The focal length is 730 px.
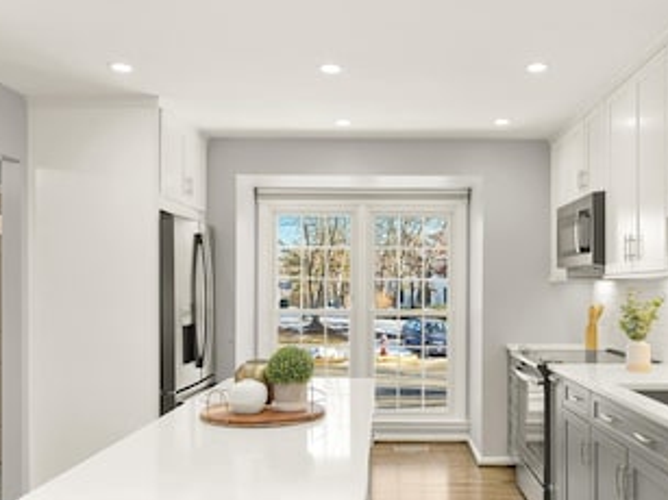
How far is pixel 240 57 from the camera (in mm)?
3665

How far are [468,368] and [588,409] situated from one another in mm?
2848

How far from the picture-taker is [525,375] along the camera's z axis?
449 centimetres

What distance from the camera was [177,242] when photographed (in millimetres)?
4641

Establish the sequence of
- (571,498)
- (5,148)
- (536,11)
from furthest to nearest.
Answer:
(5,148), (571,498), (536,11)

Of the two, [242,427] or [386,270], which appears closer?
[242,427]

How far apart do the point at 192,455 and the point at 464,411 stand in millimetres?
4530

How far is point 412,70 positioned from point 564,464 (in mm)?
2201

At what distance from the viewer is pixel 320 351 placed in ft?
20.2

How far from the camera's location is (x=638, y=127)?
3570 millimetres

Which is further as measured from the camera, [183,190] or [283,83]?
[183,190]

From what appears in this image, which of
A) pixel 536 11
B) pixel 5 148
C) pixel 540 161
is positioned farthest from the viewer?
pixel 540 161

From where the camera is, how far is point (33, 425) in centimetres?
443

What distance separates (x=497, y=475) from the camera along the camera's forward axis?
506 cm

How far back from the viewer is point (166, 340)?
175 inches

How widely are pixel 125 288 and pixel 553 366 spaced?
2559 millimetres

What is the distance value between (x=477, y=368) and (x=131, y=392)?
2592mm

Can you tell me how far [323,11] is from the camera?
3.01 meters

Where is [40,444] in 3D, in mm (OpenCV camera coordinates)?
(-1744, 1171, 4422)

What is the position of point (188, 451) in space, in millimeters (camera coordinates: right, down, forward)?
(-391, 549, 1977)

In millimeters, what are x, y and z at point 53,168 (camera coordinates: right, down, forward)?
(-1676, -482, 4529)

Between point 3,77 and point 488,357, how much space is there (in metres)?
3.66
